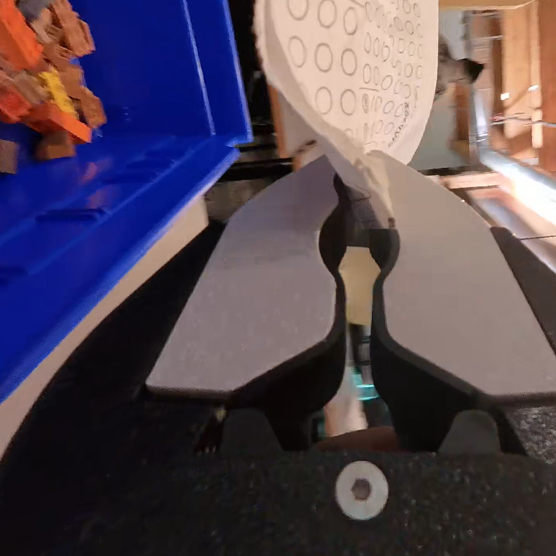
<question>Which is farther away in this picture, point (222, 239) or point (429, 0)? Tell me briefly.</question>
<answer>When point (222, 239) and point (429, 0) are compared by camera distance, the farther is point (429, 0).</answer>
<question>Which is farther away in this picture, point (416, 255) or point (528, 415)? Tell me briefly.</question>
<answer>When point (416, 255) and point (528, 415) are compared by camera distance, the farther is point (416, 255).</answer>
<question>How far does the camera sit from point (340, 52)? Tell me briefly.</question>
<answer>The depth of point (340, 52) is 0.080 m.</answer>
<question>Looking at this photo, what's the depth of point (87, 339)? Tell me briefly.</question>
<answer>In camera coordinates, point (87, 339) has a depth of 0.081 m.</answer>
